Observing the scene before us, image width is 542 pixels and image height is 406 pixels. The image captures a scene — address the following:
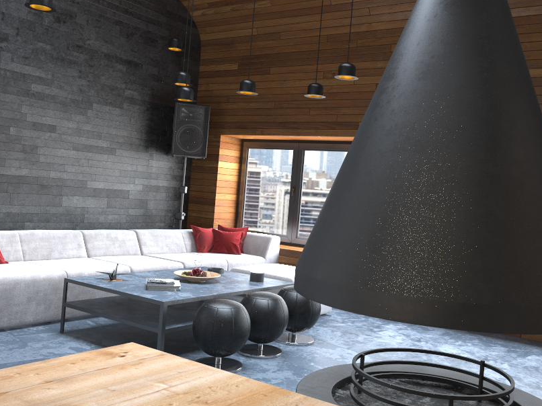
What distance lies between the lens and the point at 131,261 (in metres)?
5.92

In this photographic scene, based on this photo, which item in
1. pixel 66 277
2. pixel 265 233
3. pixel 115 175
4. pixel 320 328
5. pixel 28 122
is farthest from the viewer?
pixel 265 233

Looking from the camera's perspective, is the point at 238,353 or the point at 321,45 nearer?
the point at 238,353

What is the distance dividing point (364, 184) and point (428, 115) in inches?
13.3

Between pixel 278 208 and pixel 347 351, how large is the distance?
3.58 m

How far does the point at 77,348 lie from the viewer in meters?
4.37

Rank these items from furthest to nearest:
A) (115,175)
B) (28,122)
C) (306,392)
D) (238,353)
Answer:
(115,175)
(28,122)
(238,353)
(306,392)

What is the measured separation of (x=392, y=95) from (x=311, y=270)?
0.74 m

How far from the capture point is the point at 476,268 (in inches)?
74.7

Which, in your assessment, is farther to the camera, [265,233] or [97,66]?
[265,233]

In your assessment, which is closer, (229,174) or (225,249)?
(225,249)

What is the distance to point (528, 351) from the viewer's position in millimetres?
5246

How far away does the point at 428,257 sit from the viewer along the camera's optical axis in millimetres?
1936

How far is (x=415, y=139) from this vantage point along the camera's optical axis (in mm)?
2108

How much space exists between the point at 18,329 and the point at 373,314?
146 inches

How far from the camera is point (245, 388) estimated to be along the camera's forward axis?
1.57 metres

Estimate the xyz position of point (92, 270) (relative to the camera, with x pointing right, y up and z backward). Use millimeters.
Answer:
(-1559, -590, -5310)

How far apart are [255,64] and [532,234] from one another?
6.33 meters

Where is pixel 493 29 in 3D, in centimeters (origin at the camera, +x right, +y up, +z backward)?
(84, 65, -220)

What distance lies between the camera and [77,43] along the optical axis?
22.7ft

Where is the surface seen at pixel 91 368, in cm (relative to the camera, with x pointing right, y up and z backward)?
(-49, -45, -165)

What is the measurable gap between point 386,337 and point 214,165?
382cm

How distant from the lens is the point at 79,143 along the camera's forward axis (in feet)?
23.1
